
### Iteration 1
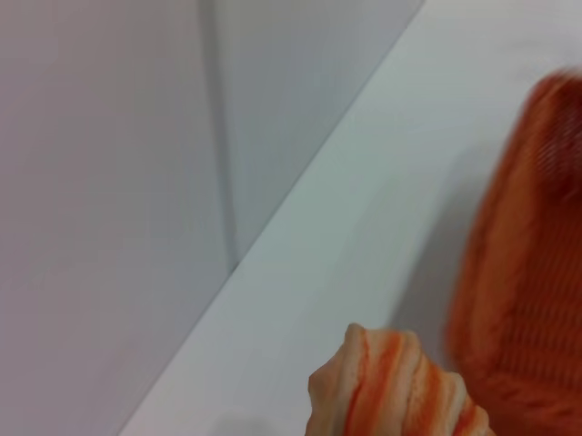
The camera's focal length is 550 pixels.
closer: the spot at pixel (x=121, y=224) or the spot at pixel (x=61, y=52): the spot at pixel (x=61, y=52)
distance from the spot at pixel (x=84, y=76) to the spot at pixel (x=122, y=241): 95 mm

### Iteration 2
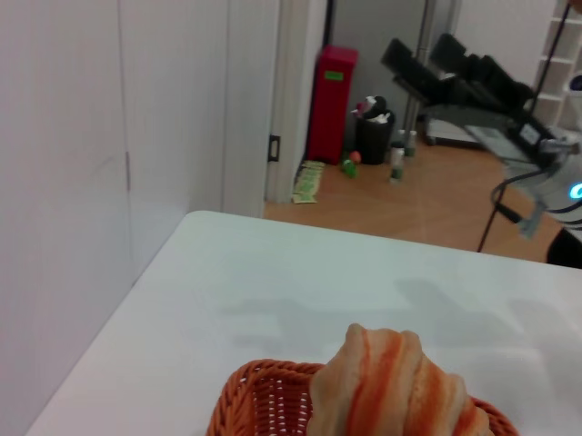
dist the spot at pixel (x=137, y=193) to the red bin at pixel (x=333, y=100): 2122 mm
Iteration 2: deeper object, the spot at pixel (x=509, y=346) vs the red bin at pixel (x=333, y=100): the red bin at pixel (x=333, y=100)
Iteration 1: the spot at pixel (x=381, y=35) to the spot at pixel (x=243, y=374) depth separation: 190 mm
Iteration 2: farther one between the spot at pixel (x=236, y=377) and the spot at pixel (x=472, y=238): the spot at pixel (x=472, y=238)
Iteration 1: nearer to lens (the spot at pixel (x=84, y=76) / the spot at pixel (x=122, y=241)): the spot at pixel (x=84, y=76)
